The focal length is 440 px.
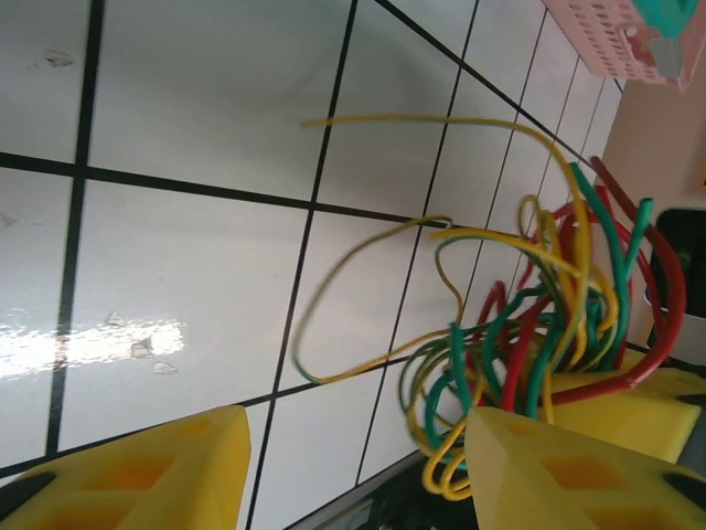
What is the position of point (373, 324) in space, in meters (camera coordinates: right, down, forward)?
(0.014, 0.036, 0.276)

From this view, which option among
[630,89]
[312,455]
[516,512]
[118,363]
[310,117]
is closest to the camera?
[516,512]

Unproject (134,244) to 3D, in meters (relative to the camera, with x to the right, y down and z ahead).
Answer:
(-0.075, -0.008, 0.151)

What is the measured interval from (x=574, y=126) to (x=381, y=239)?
0.314 metres

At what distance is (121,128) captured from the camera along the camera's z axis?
13.7cm

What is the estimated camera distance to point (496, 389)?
0.123 meters

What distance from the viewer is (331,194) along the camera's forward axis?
21.5 cm

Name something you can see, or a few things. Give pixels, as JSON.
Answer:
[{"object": "cables", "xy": [530, 332]}]

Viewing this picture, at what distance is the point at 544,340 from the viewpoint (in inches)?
4.88

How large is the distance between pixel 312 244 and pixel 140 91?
0.335ft

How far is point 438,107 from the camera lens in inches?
10.28

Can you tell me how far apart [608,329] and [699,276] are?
0.075 metres

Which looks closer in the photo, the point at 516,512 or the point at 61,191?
the point at 516,512

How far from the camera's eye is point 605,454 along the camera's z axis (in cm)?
7.0

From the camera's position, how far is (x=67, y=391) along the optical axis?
0.148 meters

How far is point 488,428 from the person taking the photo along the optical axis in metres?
0.080

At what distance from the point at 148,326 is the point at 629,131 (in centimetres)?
65.5

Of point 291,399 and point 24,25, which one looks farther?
point 291,399
